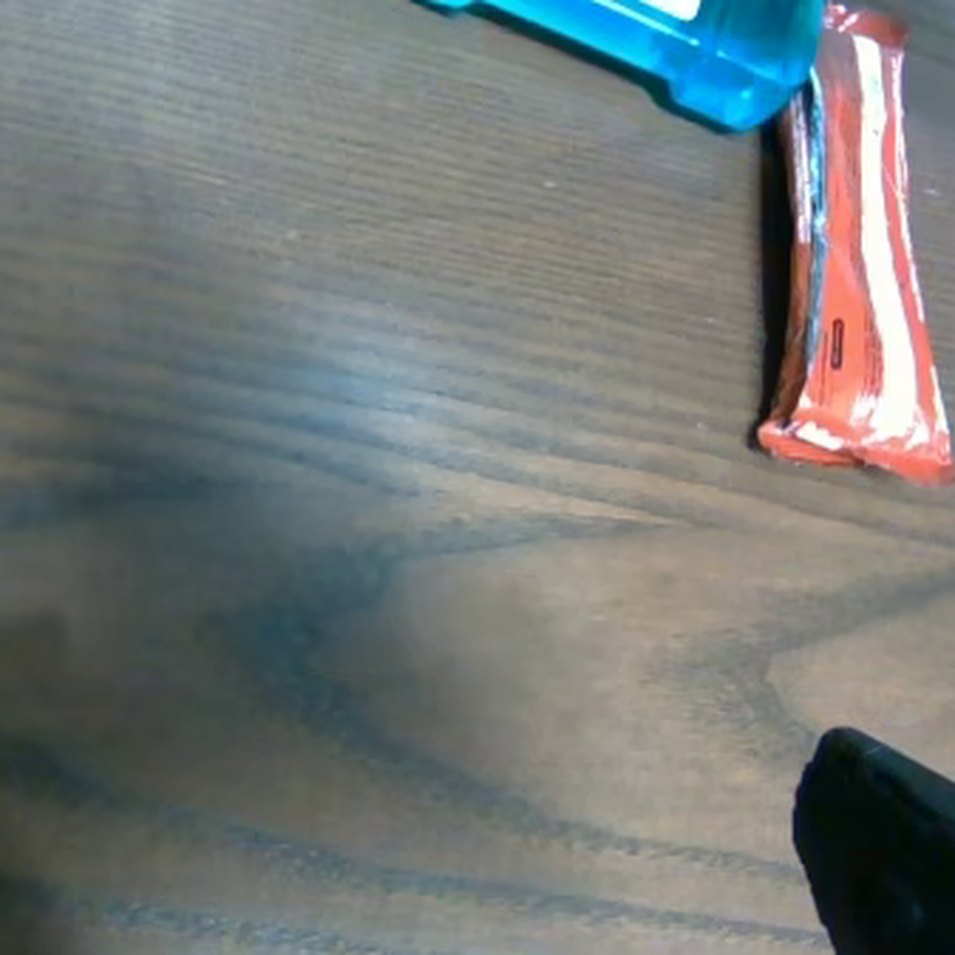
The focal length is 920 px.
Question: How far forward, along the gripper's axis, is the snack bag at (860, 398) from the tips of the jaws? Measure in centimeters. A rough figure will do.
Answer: 15 centimeters

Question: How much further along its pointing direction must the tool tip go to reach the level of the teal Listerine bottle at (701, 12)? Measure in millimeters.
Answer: 208 millimeters

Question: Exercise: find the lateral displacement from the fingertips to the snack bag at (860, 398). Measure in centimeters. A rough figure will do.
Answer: 13 centimeters right

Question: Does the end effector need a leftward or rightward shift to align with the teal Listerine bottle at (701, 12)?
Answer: right

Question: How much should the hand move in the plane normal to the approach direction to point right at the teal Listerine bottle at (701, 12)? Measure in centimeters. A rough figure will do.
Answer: 10 centimeters right and 7 centimeters up

